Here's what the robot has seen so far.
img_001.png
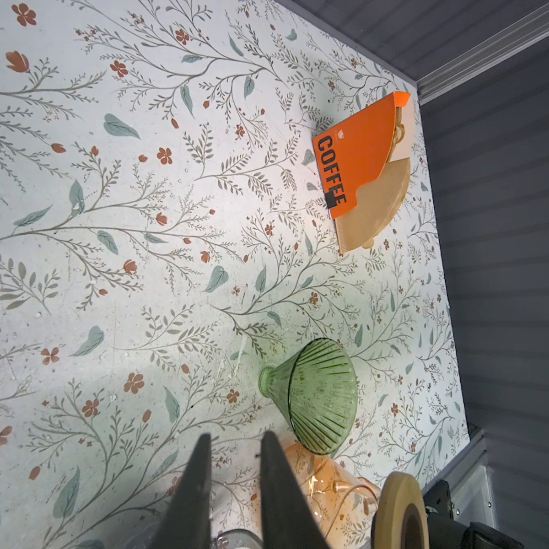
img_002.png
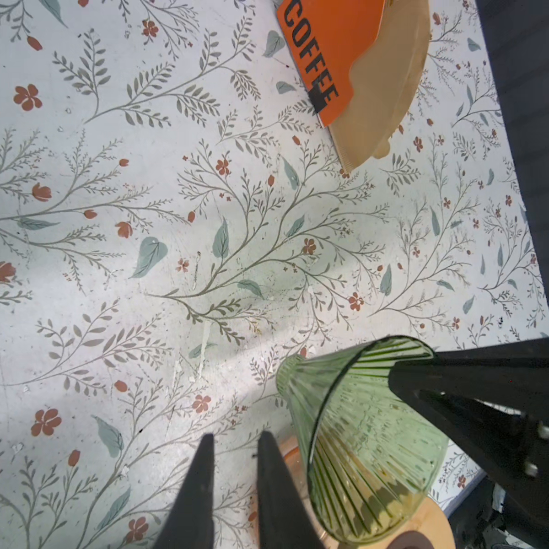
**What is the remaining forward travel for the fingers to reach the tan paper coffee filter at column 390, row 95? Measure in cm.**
22.0

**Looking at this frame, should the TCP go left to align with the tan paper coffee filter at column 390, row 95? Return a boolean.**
false

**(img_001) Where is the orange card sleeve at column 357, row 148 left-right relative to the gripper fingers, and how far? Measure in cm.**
right: 16.0

